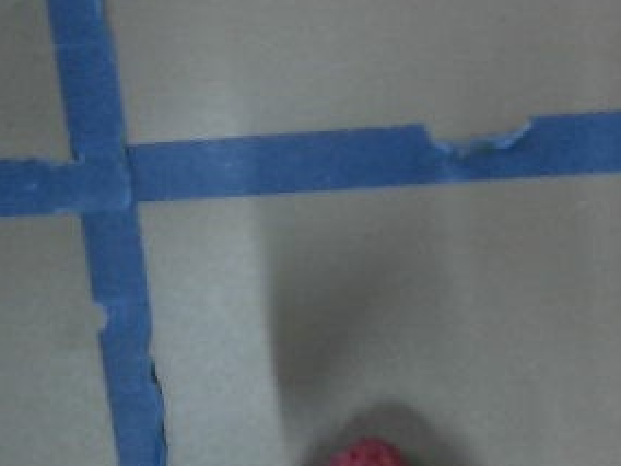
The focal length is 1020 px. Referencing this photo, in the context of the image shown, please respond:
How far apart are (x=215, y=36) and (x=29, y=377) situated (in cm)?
6.9

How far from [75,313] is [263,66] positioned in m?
0.054

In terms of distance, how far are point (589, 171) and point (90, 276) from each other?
0.276ft

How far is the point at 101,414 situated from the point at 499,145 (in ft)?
0.274

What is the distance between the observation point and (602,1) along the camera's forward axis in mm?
148

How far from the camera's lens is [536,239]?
16.0 centimetres

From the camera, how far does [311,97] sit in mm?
159

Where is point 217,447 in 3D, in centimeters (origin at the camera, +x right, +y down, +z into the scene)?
(-1.6, 3.7, 17.9)

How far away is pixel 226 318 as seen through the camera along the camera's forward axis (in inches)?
6.78

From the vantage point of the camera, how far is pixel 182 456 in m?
0.181

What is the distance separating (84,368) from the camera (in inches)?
7.05

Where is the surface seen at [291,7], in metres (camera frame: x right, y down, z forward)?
(-0.003, -0.035, 0.156)

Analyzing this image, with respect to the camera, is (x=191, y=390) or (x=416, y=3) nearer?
(x=416, y=3)

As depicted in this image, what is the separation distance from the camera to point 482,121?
0.512 feet

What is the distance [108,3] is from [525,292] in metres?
0.081

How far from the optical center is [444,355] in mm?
168

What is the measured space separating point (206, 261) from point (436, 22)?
0.178 feet

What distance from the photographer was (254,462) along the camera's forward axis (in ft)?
0.587

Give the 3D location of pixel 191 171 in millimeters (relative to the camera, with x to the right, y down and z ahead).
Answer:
(-19, -10, 166)

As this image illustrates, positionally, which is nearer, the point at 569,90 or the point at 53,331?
the point at 569,90

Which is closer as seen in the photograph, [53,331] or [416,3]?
[416,3]
